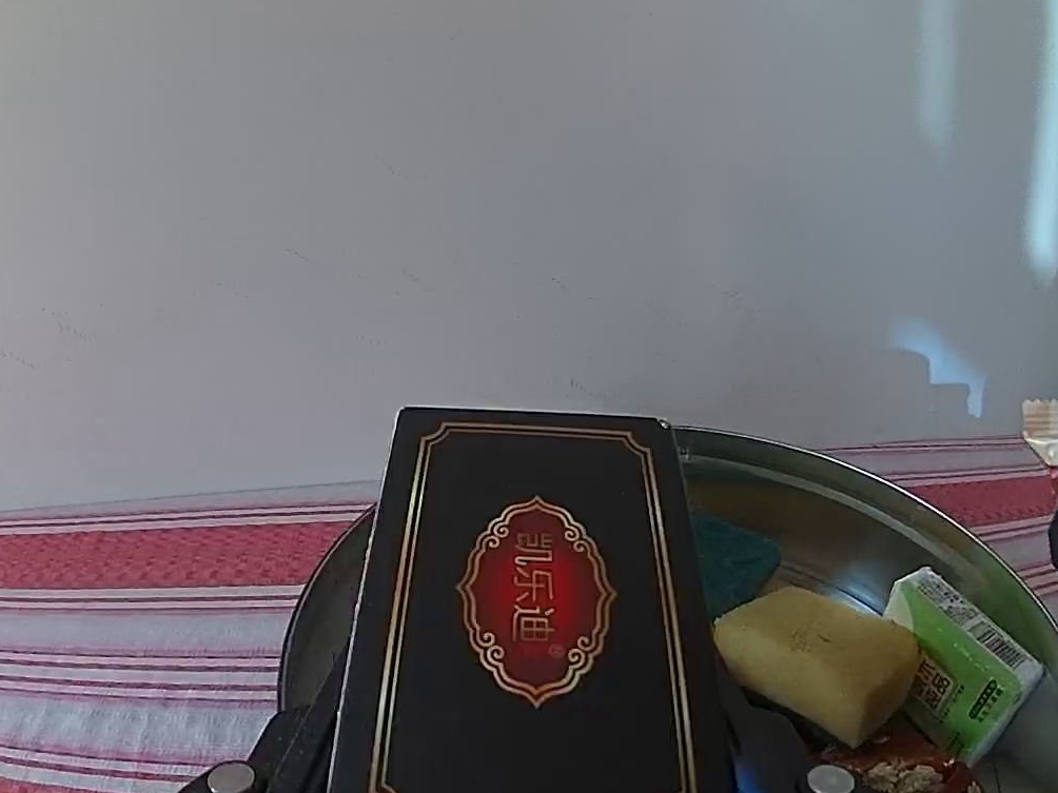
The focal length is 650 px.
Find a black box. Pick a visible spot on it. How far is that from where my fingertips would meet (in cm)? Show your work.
Where the fingertips would meet: at (523, 653), depth ≈ 13.1 cm
Black box: at (532, 741), depth ≈ 8.2 cm
Ahead = object depth - fingertip depth = 8.2 - 13.1 = -4.9 cm
Right of the fingertips ≈ 0.1 cm
Down from the fingertips ≈ 0.0 cm
Total distance = √(ahead² + right² + down²) = √((-4.9)² + 0.1² + 0.0²) = 4.9 cm
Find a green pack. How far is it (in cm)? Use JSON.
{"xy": [978, 674], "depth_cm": 18.0}
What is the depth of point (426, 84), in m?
0.27
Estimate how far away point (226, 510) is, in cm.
34.2
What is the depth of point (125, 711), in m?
0.21
